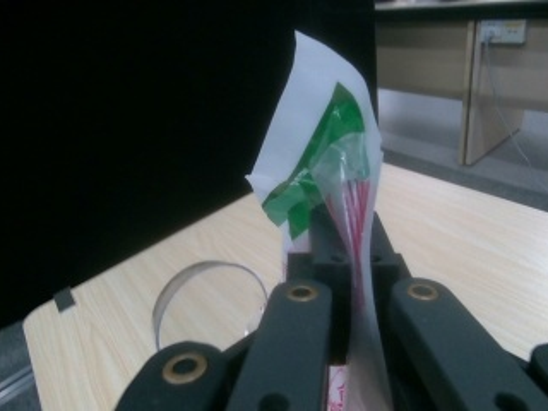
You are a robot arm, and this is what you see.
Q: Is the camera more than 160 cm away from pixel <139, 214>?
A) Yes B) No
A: B
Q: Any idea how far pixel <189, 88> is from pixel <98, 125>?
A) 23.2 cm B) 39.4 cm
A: A
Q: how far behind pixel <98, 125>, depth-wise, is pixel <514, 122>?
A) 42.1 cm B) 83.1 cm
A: B
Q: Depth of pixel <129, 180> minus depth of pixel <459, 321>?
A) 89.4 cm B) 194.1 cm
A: A
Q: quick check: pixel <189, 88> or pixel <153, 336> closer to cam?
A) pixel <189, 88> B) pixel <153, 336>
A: B
